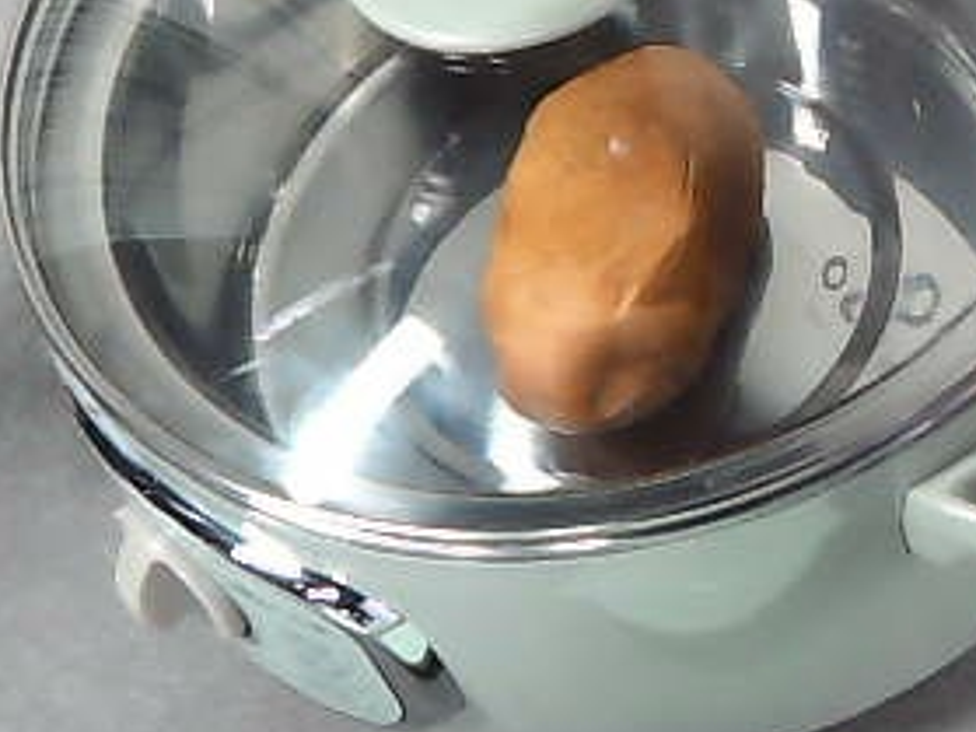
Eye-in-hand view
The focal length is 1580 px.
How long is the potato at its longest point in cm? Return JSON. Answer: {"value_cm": 8.9}
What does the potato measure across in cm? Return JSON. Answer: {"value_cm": 5.5}
